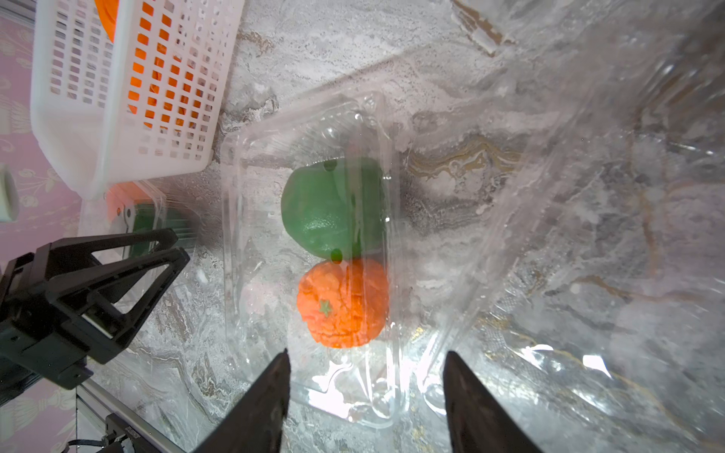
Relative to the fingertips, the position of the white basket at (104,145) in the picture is higher.
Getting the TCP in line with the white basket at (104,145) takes 20.2 centimetres left and 4.9 centimetres up.
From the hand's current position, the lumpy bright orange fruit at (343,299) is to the left.
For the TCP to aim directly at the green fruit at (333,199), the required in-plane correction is 1.9 centimetres left and 3.0 centimetres up.
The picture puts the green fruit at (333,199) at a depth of 15.5 centimetres.
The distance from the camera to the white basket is 19.7 centimetres.
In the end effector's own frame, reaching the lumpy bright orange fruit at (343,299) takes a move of 1.2 centimetres left, 2.2 centimetres down and 5.8 centimetres forward.
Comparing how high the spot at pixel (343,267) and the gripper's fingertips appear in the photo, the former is higher.
